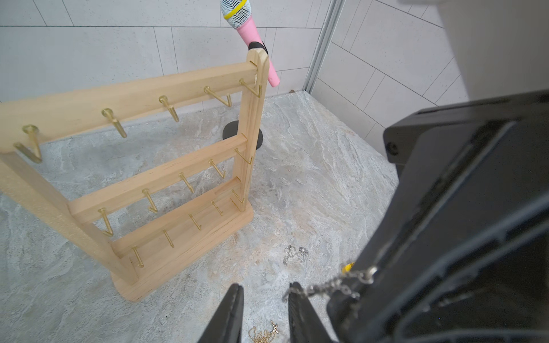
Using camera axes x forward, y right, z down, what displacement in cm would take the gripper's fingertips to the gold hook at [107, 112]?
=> (3.8, -11.1, -9.5)
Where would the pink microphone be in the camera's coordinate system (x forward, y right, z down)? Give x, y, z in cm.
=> (32.8, -4.4, -26.1)
